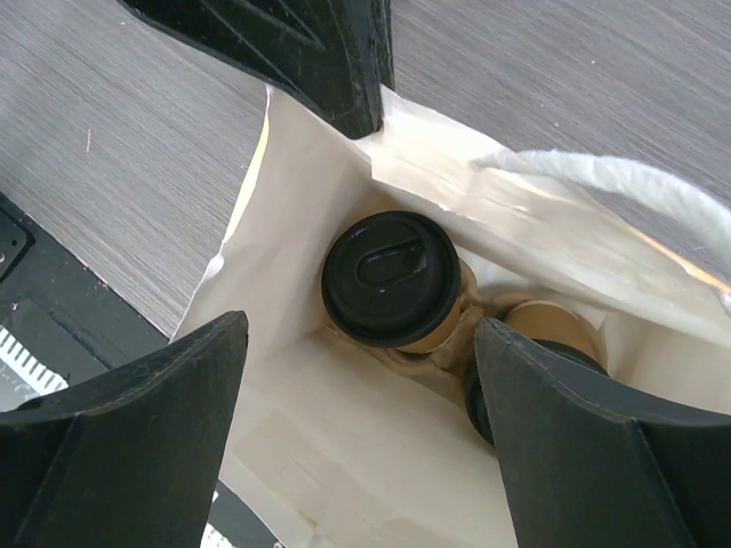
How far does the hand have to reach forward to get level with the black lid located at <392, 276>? 3.4 in in the pointing direction.
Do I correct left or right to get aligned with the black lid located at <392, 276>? Right, that's it.
